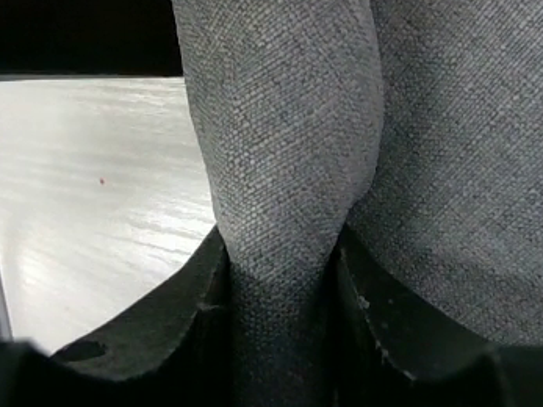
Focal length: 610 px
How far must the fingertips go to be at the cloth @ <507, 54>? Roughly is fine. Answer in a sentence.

Distance from the claw tips to the cloth @ <507, 54> is estimated at 68 mm.

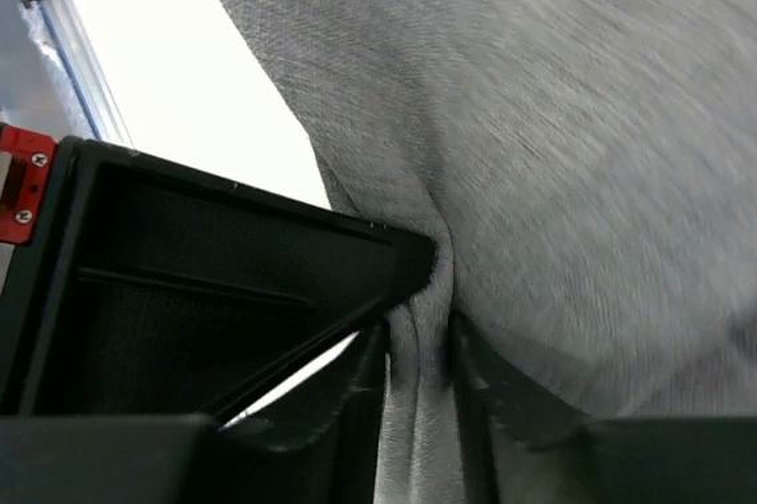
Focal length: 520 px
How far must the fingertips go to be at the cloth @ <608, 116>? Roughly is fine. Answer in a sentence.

Distance from the claw tips to the cloth @ <608, 116> is estimated at 77 mm.

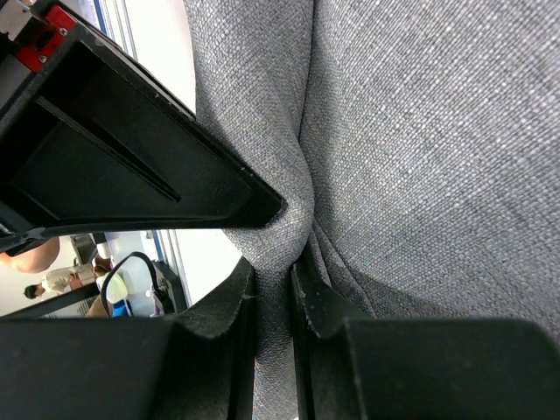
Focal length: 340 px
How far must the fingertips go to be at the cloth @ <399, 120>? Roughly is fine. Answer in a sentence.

Distance from the claw tips to the cloth @ <399, 120> is estimated at 81 mm.

